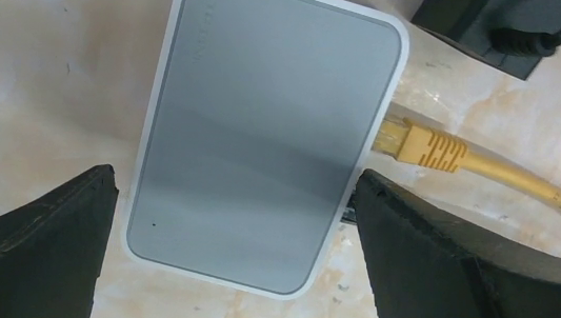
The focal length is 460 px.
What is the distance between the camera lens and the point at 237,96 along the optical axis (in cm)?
13.5

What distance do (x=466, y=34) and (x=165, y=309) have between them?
6.08 inches

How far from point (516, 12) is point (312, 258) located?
95 mm

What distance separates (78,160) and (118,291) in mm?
61

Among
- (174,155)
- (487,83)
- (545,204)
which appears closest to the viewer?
(174,155)

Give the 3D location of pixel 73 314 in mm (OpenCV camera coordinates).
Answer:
(-52, 39, 112)

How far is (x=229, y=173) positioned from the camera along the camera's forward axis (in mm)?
145

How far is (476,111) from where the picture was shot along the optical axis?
16.5 cm

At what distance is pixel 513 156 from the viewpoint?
0.17 m

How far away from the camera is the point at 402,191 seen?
5.00 inches

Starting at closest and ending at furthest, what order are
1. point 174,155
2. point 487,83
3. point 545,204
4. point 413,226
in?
point 413,226, point 174,155, point 487,83, point 545,204

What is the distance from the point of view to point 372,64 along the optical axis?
0.13m

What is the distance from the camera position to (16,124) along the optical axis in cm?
15.6

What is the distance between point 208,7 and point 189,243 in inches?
3.08

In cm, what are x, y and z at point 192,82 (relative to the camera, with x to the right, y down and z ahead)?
(-2.6, -2.3, 13.2)

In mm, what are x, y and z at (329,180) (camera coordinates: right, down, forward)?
(15, 7, 148)

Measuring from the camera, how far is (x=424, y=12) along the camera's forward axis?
0.14 meters

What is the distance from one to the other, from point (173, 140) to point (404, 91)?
0.08 meters

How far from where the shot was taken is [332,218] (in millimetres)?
153

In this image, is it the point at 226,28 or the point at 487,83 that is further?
the point at 487,83

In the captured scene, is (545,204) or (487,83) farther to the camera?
(545,204)

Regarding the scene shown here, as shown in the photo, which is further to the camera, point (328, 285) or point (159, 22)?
point (328, 285)
